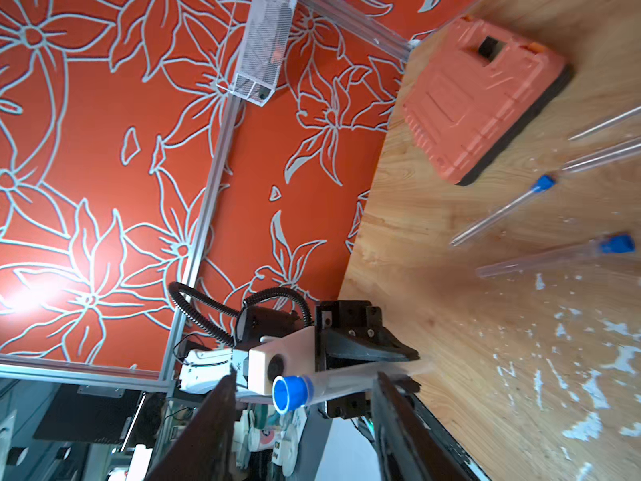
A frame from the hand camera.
1. How far ahead of your fingertips is the blue stopper near (619, 244), counting only the way the gripper faces? Answer in centimeters.
16.9 centimetres
2. From the jaws, how far left or right is the blue stopper near (619, 244)? Answer in centimeters.
Right 30.3 centimetres
